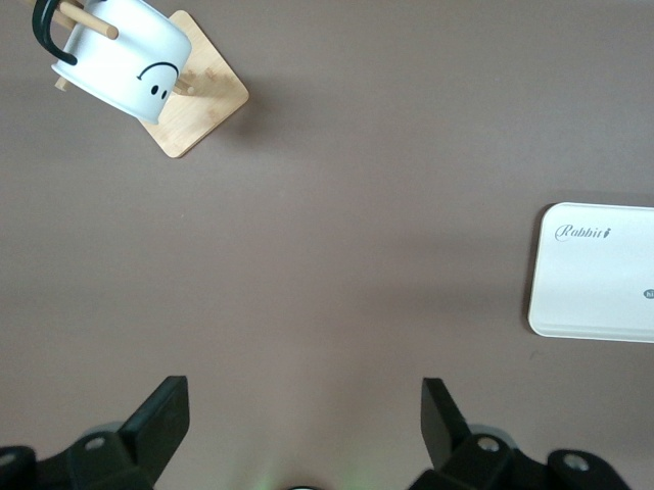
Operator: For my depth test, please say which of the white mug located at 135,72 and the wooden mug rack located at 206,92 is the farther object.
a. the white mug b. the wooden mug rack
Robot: b. the wooden mug rack
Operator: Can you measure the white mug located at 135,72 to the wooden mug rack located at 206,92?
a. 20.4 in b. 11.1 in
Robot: b. 11.1 in
